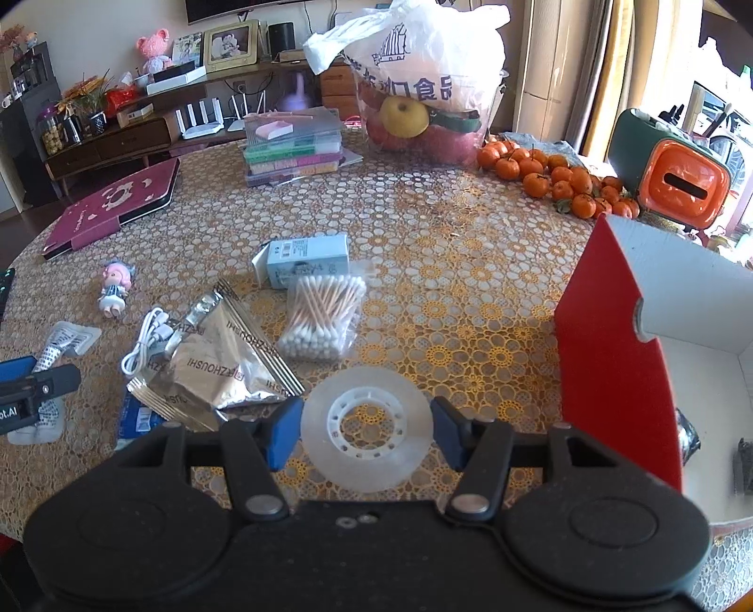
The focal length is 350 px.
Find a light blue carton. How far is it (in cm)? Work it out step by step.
Position in the image: (306, 261)
Edge pixels: (253, 267), (348, 257)
Span in pixels = √((348 - 253)² + (267 - 257)²) = 96 px
Actual span ≈ 8.3 cm
Depth = focal length × actual span / span in pixels = 350 × 8.3 / 96 = 30.3 cm
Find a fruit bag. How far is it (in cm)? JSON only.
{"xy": [424, 94], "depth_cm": 36.9}
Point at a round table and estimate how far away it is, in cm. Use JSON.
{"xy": [471, 264], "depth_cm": 32.6}
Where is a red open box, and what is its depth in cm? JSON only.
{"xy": [621, 358], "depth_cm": 15.7}
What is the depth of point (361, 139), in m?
0.53
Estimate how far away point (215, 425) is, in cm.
20.3
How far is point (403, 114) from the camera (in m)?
0.40
